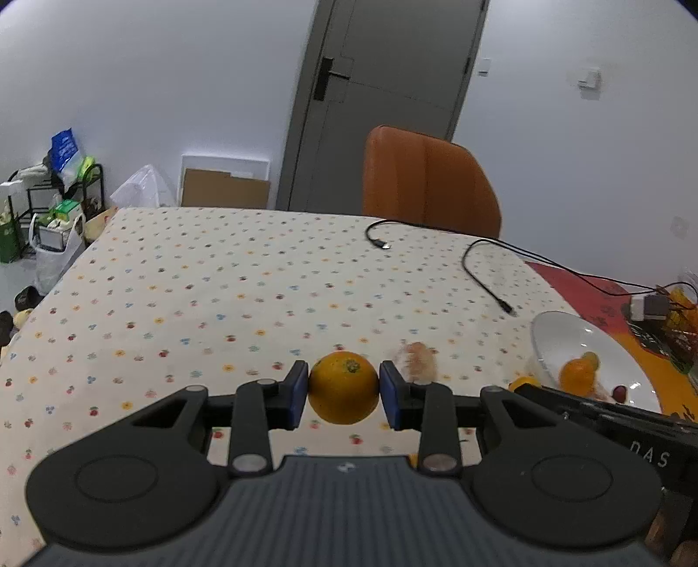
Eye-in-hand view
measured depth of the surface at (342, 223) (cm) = 49.5
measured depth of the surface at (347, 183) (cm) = 168.1
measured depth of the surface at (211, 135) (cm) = 137.8
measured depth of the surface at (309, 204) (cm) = 170.4
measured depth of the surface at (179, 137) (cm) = 133.1
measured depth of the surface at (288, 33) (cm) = 116.4
